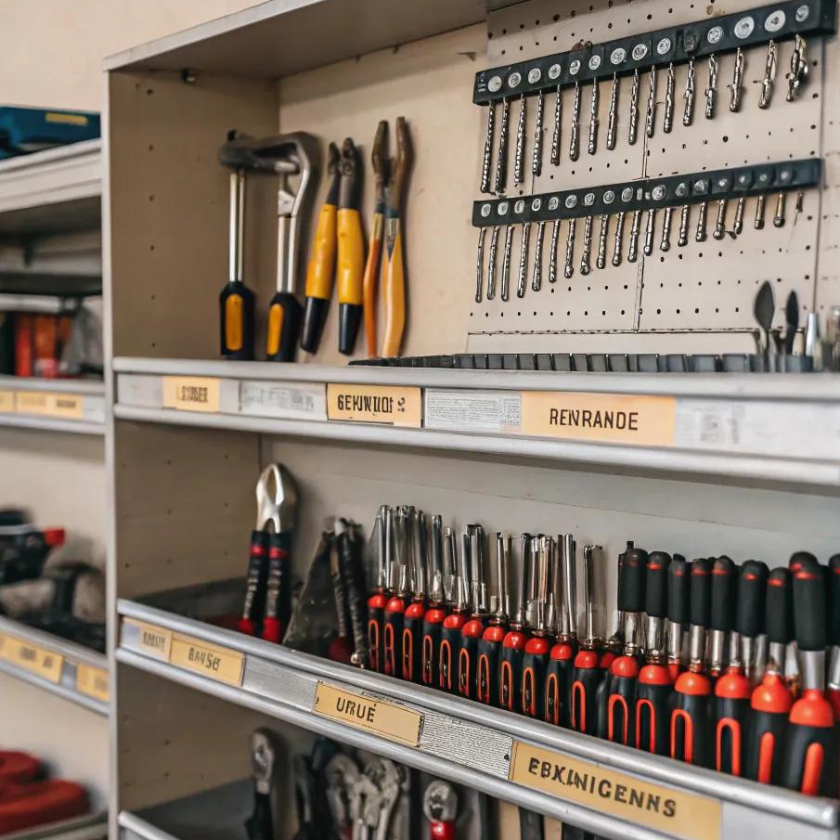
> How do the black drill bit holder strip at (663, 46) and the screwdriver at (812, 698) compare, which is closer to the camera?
screwdriver
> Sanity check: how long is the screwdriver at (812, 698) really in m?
0.19
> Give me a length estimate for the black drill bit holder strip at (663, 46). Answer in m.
0.36
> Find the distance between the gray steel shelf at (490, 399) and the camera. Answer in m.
1.46
